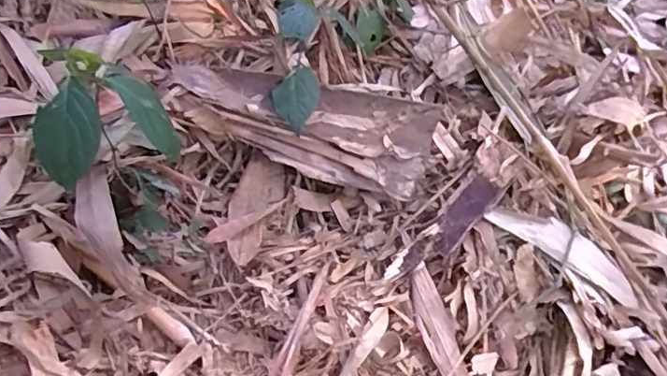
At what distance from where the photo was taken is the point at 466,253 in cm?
75.0

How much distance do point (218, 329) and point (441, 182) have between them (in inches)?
15.11

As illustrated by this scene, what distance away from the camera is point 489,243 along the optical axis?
0.747 meters

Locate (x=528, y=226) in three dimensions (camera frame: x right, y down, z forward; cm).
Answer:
(26.2, 5.2, 74.8)

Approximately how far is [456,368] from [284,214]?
296mm

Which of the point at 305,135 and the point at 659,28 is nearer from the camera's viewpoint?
the point at 305,135

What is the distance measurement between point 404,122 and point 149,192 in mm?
354

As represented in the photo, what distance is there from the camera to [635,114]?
2.603 ft

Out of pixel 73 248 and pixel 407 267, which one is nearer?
pixel 73 248

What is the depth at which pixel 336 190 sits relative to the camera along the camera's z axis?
792 millimetres

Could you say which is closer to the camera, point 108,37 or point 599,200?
point 108,37

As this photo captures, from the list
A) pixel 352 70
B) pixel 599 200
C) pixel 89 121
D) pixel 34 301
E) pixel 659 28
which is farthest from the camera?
pixel 659 28

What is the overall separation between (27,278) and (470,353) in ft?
1.750

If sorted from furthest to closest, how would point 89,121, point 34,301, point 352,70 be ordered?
point 352,70, point 34,301, point 89,121

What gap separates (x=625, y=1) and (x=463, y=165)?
0.546 metres

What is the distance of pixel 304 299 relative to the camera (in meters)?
0.732

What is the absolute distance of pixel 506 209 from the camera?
30.54 inches

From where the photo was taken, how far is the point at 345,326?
71.2 cm

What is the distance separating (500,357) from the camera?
0.710 meters

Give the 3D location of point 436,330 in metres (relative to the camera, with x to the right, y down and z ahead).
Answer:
(0.135, 0.187, 0.723)

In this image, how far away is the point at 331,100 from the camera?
0.767m

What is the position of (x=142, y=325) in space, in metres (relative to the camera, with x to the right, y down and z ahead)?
(-0.220, 0.157, 0.630)

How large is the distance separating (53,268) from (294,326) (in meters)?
0.292
